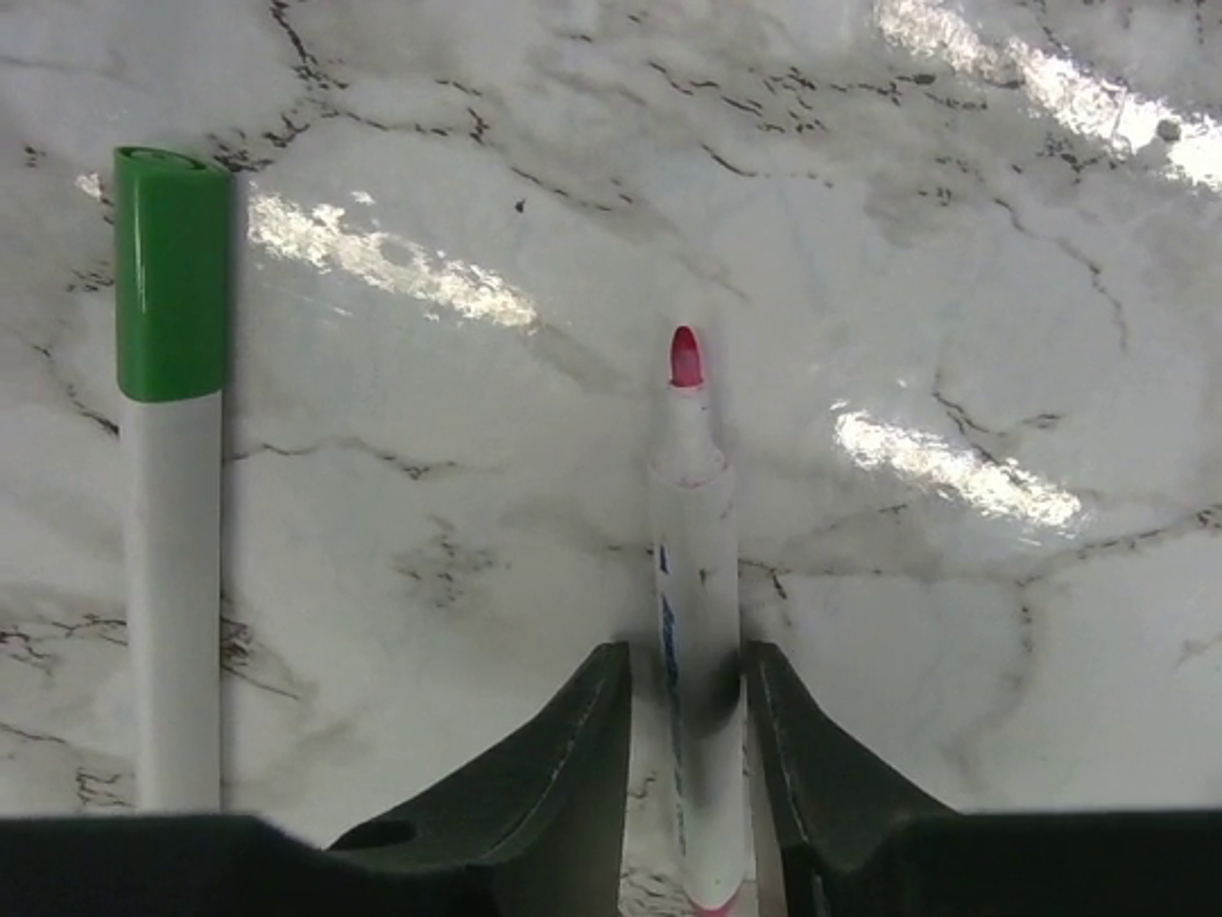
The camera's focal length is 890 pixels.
If a wiper moved rightward across the whole photo, which would it pass later, the white pen near (691, 476) or the green cap near (173, 198)?
Options: the white pen | the green cap
Answer:
the white pen
To tow the green cap near (173, 198) toward the nearer side edge of the picture, do you pull it right?
Options: no | yes
Answer:
no
If the photo is trimmed a little at a time from the bottom, which of the white pen near (691, 476) or the green cap near (173, 198) gets cut off first?
Options: the green cap | the white pen
Answer:
the white pen
A scanner reads this picture one horizontal line at a time, beginning with the top line. Which of the green cap near (173, 198) or the white pen near (691, 476) does it reach first?
Options: the green cap | the white pen
Answer:
the green cap
